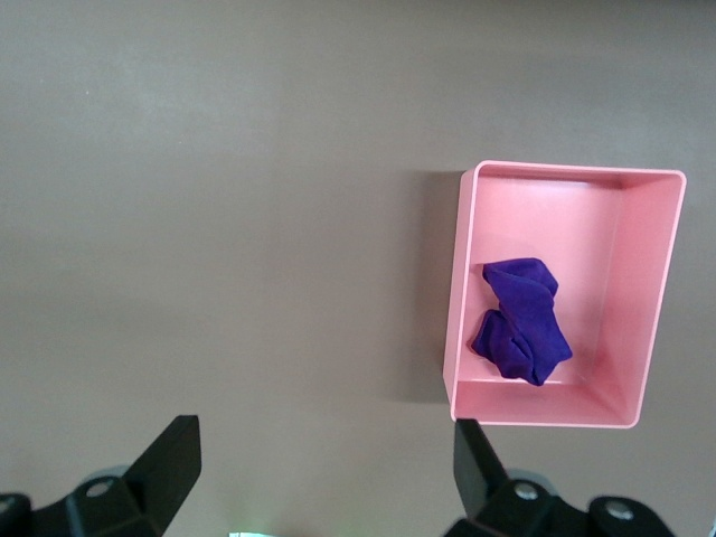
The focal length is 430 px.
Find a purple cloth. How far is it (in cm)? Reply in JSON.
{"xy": [520, 338], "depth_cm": 56.9}
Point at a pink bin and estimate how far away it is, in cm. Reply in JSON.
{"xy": [600, 224], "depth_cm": 58.8}
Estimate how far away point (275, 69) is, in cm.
54.1
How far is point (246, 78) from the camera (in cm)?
54.3
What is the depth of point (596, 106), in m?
0.56
